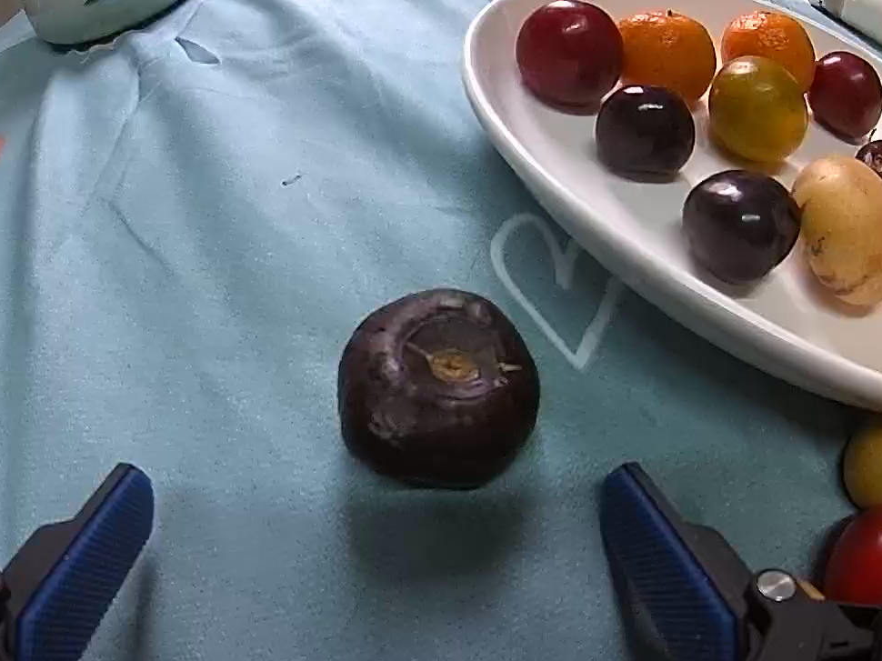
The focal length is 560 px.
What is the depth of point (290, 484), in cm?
12.2
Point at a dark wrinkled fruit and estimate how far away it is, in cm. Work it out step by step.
Position in the image: (437, 373)
Opposite edges: (337, 388), (538, 388)
Apparent size = 538 - 337 = 201 px
Real size: about 4.3 cm
Depth = focal length * real size / apparent size = 560 * 4.3 / 201 = 12.0 cm
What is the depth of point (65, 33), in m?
0.307
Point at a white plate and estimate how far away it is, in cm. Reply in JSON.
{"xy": [544, 143], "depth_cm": 17.6}
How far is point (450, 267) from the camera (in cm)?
15.7
